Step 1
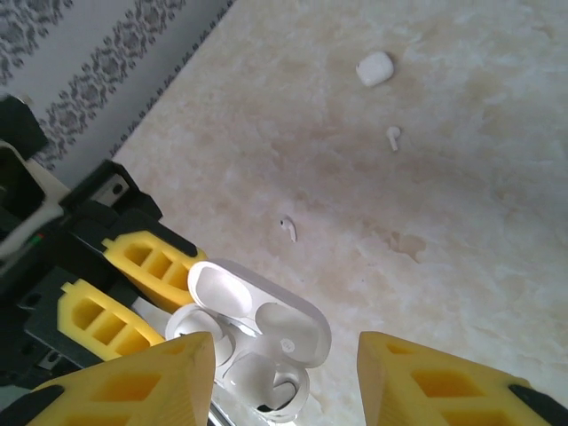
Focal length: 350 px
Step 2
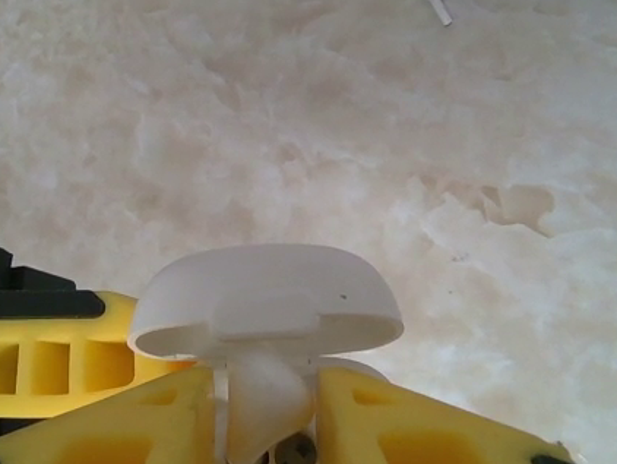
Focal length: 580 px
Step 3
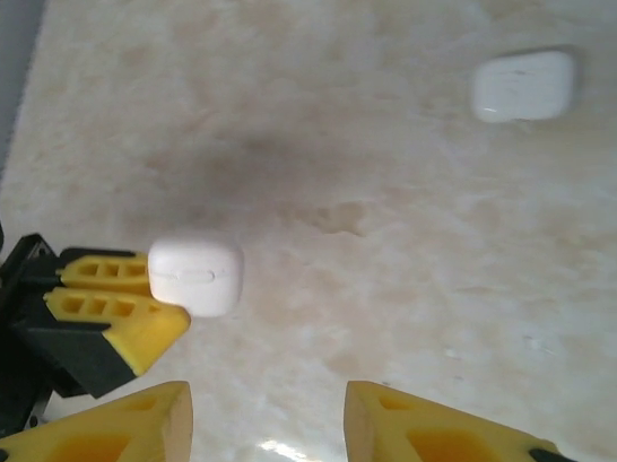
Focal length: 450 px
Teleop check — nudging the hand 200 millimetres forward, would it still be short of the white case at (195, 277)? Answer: No.
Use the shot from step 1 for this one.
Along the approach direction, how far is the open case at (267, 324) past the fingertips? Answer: Approximately 31 millimetres.
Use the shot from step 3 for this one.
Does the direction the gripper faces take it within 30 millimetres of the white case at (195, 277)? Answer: No.
